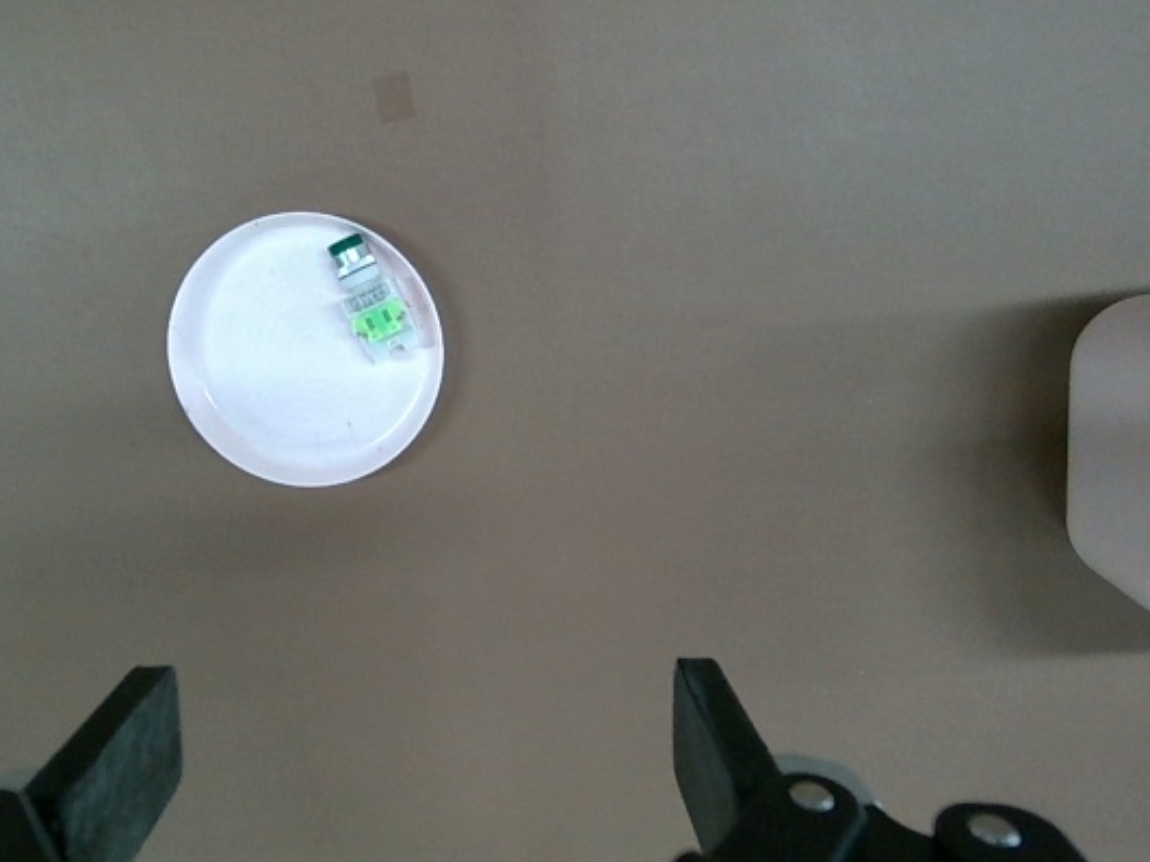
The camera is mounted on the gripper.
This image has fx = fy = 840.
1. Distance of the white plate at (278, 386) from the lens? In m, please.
about 0.578 m
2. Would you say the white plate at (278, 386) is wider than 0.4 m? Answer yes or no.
no
